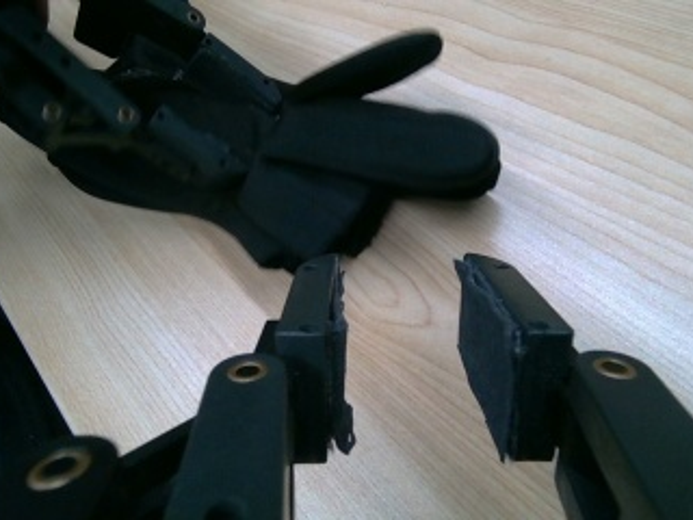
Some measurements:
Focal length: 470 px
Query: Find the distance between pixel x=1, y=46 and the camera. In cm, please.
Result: 15.0 centimetres
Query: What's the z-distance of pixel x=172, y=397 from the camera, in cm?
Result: 17.3 centimetres
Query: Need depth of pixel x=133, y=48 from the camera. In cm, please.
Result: 18.8 centimetres
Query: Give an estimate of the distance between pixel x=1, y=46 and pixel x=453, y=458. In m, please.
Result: 0.189 metres
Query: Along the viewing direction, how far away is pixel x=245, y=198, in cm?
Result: 18.5 centimetres
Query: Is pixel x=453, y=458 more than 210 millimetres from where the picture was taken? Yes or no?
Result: no
